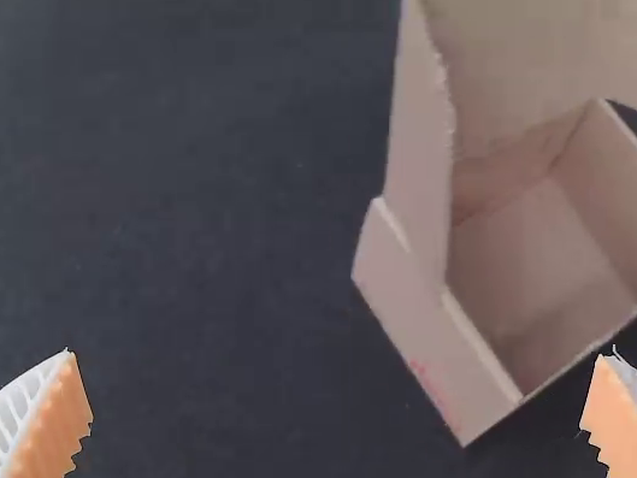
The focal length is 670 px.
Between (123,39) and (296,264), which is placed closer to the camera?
(296,264)

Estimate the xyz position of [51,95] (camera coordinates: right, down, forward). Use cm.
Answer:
(-20.7, -11.2, 46.3)

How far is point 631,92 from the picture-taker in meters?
0.349

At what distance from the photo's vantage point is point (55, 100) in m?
0.460

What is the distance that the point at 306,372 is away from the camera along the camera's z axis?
1.238ft

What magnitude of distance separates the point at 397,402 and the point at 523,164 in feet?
0.550

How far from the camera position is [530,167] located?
1.362 feet

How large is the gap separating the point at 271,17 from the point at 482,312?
29.2 cm

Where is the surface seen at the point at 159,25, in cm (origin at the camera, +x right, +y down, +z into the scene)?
(-13.1, -17.6, 50.5)

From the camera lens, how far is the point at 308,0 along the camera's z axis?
0.532 metres

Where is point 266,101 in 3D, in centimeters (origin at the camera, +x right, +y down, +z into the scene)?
(-3.8, -9.9, 47.2)

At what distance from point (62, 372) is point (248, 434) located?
0.255 metres

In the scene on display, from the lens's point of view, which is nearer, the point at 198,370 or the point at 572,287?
the point at 198,370

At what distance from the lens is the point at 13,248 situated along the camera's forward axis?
1.305 feet

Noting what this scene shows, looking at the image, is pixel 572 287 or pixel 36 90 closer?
pixel 572 287

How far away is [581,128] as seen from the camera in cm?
39.6

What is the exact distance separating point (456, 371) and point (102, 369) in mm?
201

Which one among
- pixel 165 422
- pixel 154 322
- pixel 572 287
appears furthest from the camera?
pixel 572 287

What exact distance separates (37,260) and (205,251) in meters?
0.113

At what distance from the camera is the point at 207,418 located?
0.359 m

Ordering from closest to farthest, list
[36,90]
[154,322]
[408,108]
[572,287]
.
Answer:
[408,108], [154,322], [572,287], [36,90]

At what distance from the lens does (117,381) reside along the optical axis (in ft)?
1.192

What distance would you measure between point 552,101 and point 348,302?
0.171 meters
